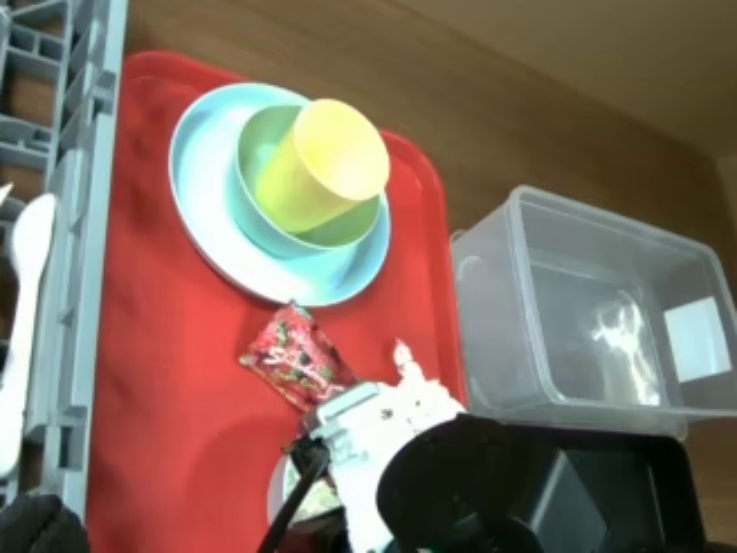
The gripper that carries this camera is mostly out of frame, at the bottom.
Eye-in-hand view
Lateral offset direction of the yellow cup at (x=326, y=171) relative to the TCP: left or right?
left
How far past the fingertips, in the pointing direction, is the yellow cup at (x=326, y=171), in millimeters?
391
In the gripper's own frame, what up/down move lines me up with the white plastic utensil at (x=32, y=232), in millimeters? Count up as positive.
-81
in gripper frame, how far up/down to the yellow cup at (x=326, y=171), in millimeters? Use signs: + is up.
-78
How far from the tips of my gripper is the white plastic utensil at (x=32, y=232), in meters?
0.38
